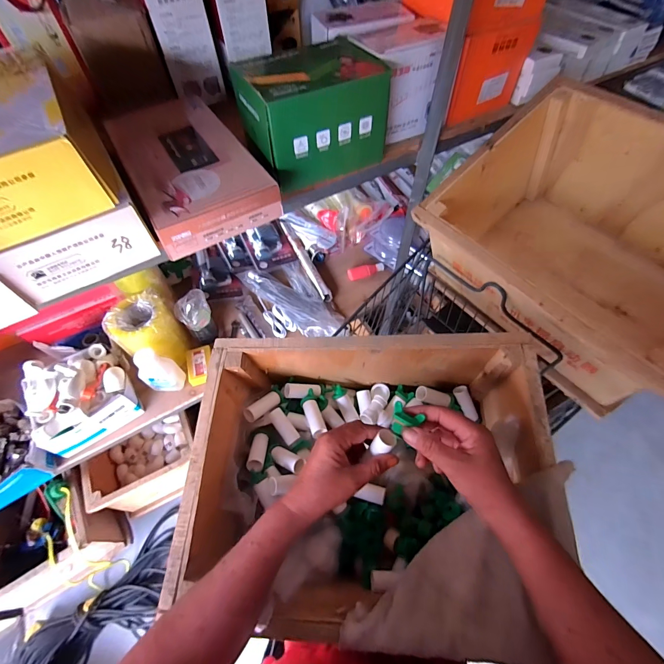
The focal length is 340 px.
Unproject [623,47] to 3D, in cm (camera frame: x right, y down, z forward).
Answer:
(67.4, -65.7, 78.9)

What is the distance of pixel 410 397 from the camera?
0.553 m

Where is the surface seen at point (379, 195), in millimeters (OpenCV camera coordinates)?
(176, -502, 1257)

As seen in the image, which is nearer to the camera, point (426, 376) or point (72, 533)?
point (426, 376)

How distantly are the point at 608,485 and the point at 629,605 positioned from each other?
1.245ft

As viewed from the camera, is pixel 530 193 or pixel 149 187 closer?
pixel 149 187

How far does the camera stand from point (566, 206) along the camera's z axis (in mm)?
722

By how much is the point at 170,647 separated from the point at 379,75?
706 millimetres

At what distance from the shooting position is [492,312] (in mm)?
654

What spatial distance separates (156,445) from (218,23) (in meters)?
1.176

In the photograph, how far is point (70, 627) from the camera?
3.442 feet

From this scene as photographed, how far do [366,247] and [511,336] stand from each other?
32.20 inches

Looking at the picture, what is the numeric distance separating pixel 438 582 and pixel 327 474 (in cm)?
14.7

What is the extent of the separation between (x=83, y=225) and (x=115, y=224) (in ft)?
0.110

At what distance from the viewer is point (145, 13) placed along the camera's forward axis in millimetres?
605

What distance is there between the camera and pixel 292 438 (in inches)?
19.74

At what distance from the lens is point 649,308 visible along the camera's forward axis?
2.054 ft

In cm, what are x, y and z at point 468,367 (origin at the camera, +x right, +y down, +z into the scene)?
(19.4, 5.0, 48.4)

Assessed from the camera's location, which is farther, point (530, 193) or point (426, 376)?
point (530, 193)

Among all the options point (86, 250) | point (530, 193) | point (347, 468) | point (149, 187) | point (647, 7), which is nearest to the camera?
point (347, 468)

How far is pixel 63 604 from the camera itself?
1.140 metres

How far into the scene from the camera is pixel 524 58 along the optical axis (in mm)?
666

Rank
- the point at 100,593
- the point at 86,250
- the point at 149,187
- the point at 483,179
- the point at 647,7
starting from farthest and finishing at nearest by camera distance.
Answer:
the point at 100,593 > the point at 647,7 > the point at 483,179 > the point at 149,187 > the point at 86,250
